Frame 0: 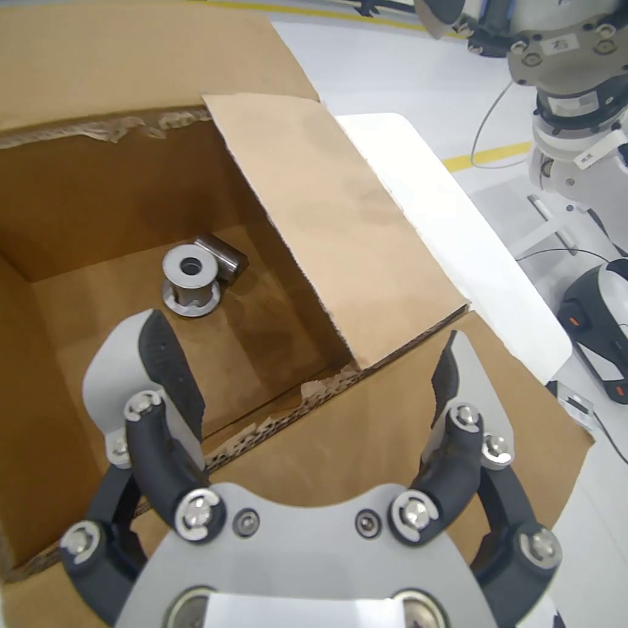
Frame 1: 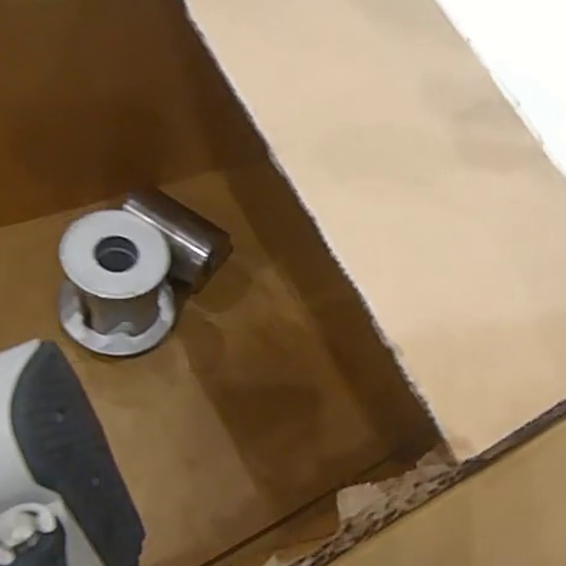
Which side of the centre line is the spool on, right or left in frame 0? left
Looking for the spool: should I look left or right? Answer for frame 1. left
